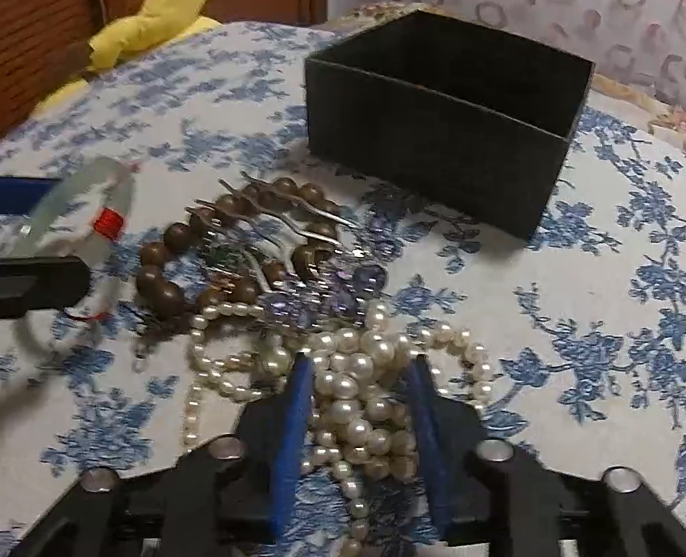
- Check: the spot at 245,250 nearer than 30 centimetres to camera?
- yes
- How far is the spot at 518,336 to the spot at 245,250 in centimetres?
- I get 11.5 centimetres.
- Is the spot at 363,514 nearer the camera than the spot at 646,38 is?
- yes
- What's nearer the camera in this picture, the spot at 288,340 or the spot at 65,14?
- That would be the spot at 288,340.
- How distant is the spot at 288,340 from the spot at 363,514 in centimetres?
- Estimated: 6.3 centimetres.
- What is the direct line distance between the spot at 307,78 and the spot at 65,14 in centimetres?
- Looks like 81.5 centimetres.
